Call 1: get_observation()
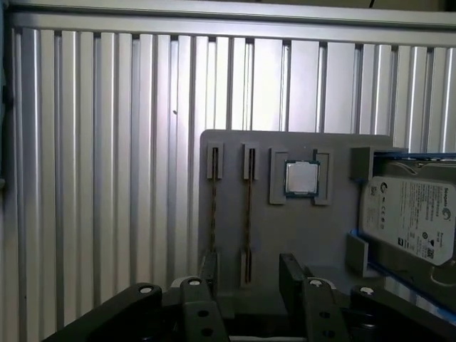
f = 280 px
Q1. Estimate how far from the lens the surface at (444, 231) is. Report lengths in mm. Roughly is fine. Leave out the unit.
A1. 191

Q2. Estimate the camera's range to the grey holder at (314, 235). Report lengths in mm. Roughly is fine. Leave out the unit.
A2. 302

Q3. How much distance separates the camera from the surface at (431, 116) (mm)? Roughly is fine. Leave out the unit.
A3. 307

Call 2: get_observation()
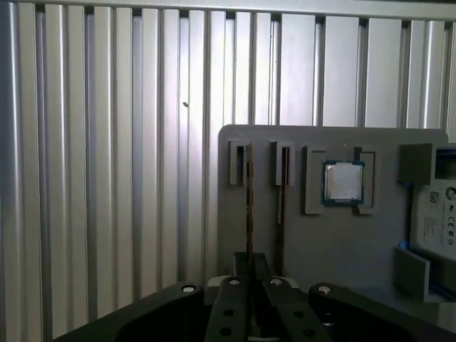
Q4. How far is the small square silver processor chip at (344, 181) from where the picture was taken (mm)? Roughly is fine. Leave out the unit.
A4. 234

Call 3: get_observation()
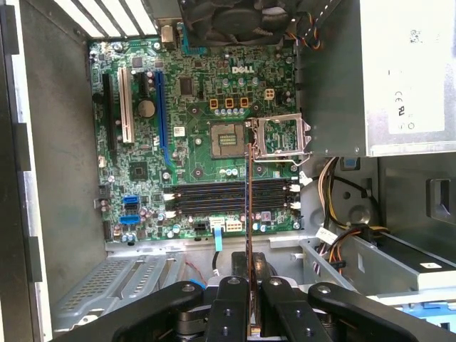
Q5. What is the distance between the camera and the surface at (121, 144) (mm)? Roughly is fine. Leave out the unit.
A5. 337

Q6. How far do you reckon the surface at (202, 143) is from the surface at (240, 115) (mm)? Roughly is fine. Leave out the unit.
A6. 57

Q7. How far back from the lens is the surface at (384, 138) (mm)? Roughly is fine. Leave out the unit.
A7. 207

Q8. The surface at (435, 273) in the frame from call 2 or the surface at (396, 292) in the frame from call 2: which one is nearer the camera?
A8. surface at (435, 273) in the frame from call 2

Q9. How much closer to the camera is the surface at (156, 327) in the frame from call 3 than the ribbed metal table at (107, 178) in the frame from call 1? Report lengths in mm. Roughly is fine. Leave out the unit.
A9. 206

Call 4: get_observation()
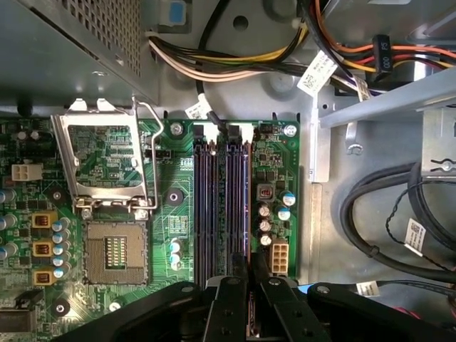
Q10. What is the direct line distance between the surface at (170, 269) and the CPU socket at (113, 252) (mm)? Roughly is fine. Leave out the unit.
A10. 38

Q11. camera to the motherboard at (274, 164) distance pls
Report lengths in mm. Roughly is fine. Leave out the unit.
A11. 181

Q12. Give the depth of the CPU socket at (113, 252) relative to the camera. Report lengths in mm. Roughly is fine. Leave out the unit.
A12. 181

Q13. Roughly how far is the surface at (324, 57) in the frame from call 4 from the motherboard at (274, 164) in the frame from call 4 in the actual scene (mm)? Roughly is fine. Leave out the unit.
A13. 68

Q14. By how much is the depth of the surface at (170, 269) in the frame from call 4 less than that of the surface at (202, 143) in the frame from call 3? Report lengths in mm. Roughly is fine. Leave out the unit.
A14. 157

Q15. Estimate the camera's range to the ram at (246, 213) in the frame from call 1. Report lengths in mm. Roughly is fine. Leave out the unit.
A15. 298

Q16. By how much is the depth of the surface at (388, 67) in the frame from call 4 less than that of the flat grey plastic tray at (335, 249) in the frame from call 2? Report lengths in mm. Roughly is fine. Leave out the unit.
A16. 97

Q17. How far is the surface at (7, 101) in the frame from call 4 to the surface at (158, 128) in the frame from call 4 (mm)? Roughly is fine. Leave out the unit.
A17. 92

